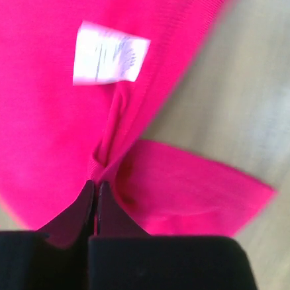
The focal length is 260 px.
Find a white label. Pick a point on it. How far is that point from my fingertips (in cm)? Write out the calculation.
Where the fingertips would meet: at (98, 183), depth ≈ 14.9 cm
White label: at (108, 52), depth ≈ 15.8 cm
Forward = object depth - fingertip depth = 15.8 - 14.9 = 0.9 cm
Right of the fingertips ≈ 0.5 cm
Down from the fingertips ≈ -7.9 cm
Straight-line distance = √(forward² + right² + down²) = √(0.9² + 0.5² + (-7.9)²) = 8.0 cm
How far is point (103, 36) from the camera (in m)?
0.156
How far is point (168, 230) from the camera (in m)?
0.191
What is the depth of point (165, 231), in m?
0.192
